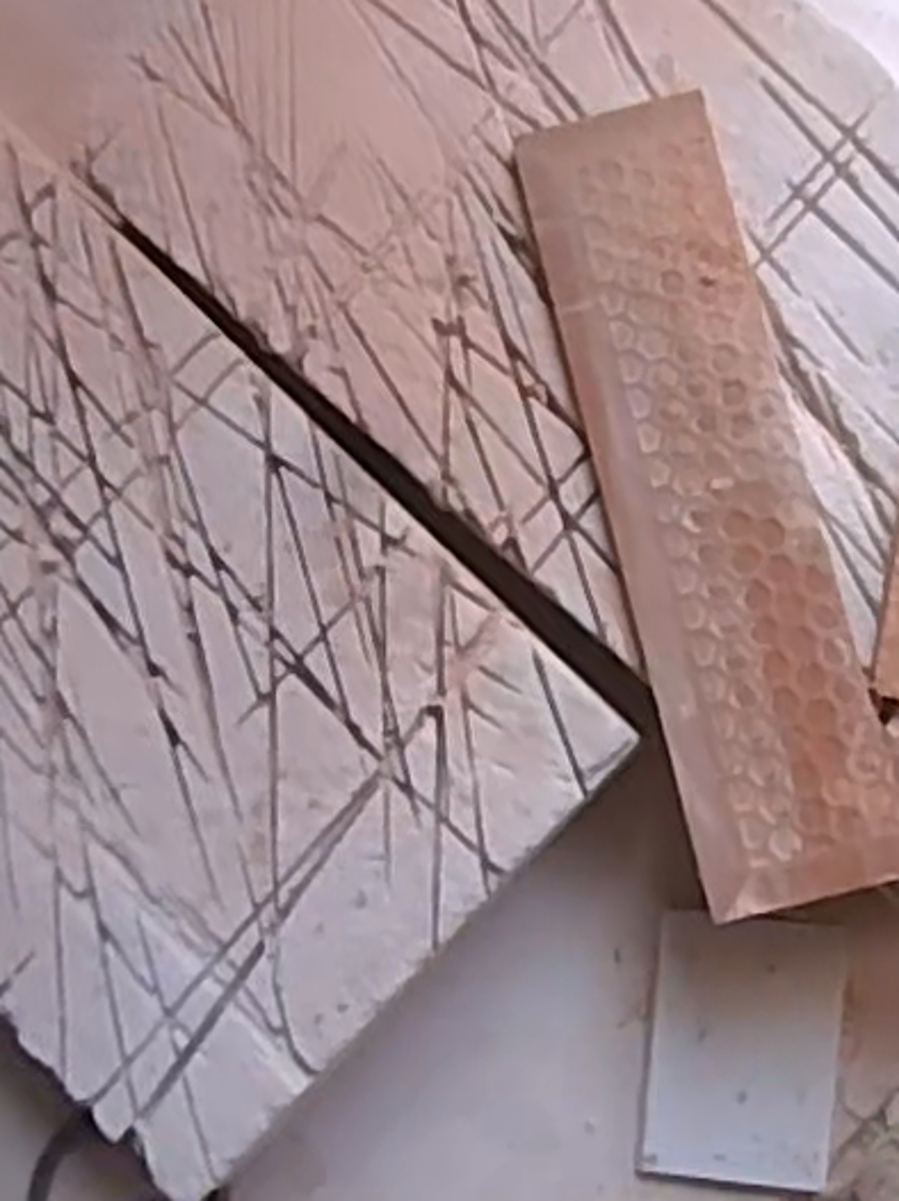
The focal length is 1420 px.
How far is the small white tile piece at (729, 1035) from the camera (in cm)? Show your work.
Opposite edges: (756, 919), (731, 1185)
Real span ≈ 9.1 cm
Span in the image = √((756 - 731)² + (1185 - 919)²) = 267 px
Distance from the camera = focal length × real span / span in the image = 1420 × 9.1 / 267 = 48.4 cm
